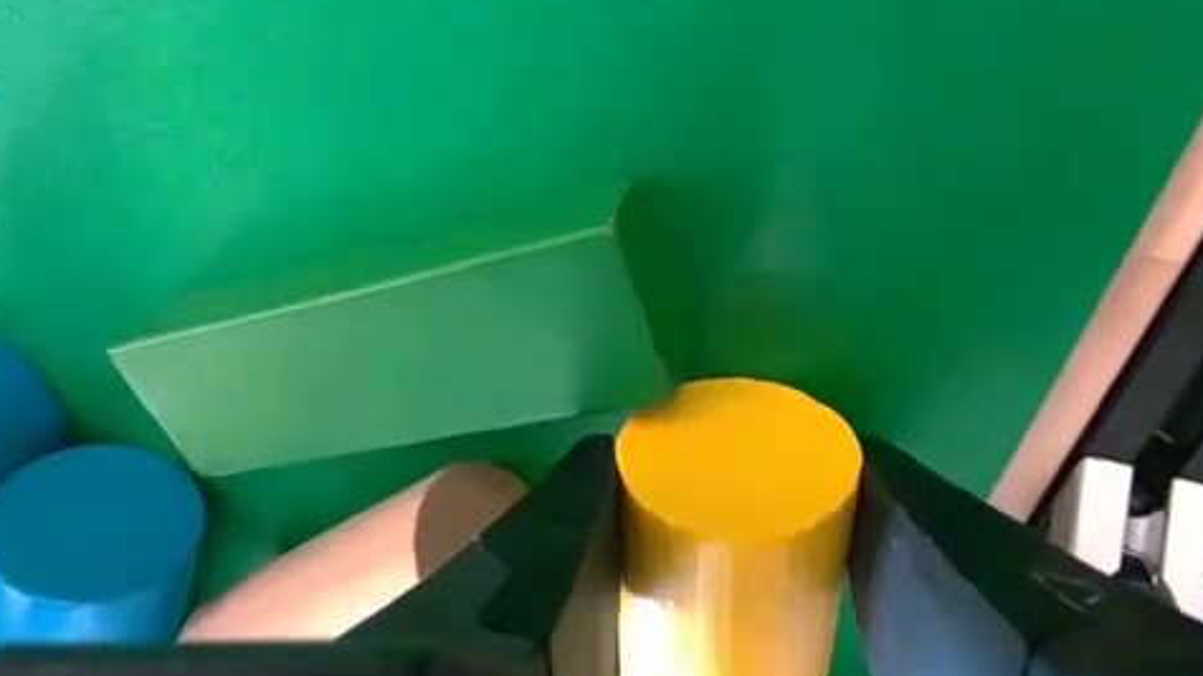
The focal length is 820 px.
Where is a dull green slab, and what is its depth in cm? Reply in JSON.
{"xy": [391, 353], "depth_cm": 9.7}
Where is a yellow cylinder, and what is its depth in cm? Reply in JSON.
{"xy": [730, 525], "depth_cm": 8.5}
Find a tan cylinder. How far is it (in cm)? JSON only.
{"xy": [348, 560], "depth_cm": 10.9}
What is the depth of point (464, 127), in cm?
9.3
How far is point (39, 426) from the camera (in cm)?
12.9
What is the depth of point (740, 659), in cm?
9.4
